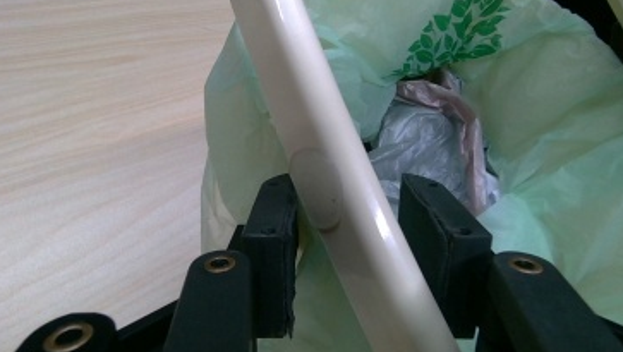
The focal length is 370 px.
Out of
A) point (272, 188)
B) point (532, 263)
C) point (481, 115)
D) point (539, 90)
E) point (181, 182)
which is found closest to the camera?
point (532, 263)

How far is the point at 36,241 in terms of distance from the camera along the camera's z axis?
0.20 meters

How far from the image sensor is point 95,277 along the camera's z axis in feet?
0.66

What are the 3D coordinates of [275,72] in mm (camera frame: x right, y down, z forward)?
(-8, -23, 82)

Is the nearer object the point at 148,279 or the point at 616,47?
the point at 616,47

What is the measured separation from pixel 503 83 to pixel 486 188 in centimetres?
5.3

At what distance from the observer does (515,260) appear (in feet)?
0.23

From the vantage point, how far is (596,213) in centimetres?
16.1

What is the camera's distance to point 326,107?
77 mm

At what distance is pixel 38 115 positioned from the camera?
0.791 feet

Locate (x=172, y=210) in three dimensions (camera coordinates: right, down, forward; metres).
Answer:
(-0.086, 0.021, 0.230)

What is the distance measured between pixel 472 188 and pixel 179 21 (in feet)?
0.88

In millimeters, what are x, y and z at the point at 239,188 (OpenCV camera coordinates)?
(-26, 4, 133)

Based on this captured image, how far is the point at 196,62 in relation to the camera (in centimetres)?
29.6

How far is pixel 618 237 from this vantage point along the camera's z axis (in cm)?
15.5

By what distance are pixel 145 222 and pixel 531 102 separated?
219 millimetres

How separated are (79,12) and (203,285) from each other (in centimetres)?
31.8

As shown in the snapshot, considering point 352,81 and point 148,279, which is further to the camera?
point 148,279

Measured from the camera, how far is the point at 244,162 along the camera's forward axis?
12.6cm

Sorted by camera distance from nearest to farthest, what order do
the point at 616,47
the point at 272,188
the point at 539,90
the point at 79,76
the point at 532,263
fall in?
the point at 532,263 < the point at 272,188 < the point at 616,47 < the point at 539,90 < the point at 79,76

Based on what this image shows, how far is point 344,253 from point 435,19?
13.8cm

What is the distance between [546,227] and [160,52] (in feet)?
0.94

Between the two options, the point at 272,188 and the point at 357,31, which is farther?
the point at 357,31
